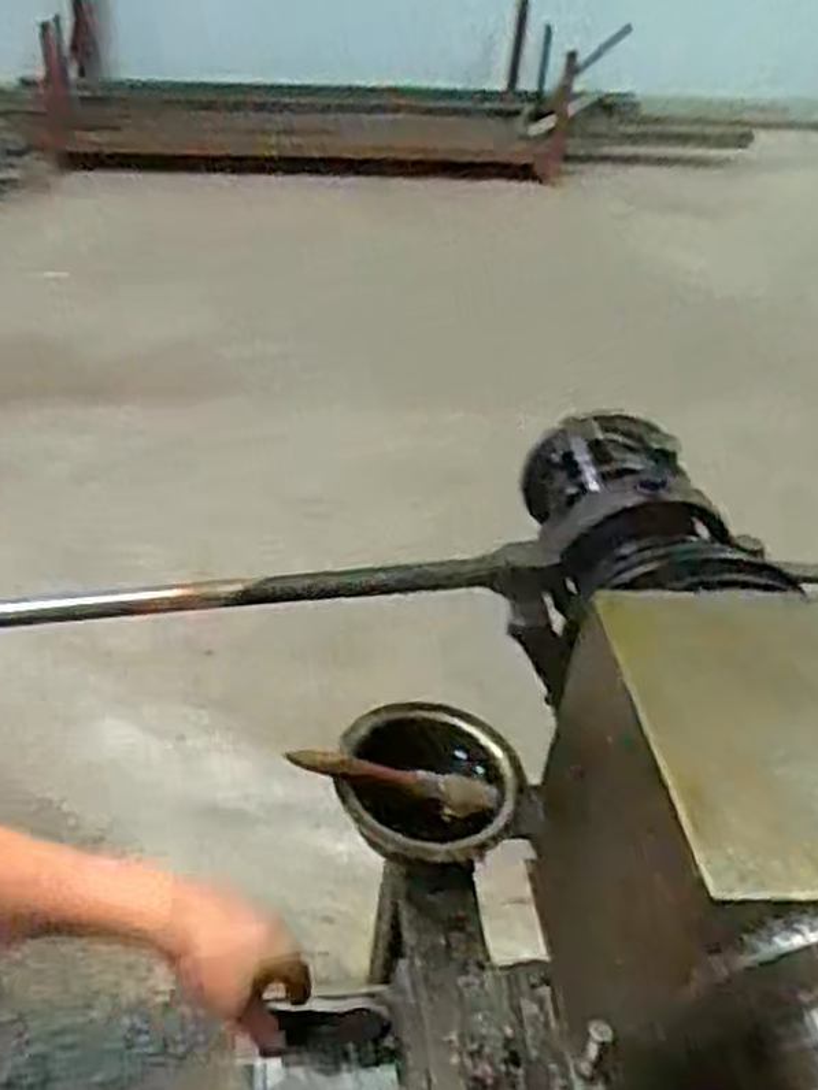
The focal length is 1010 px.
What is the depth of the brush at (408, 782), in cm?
71.6
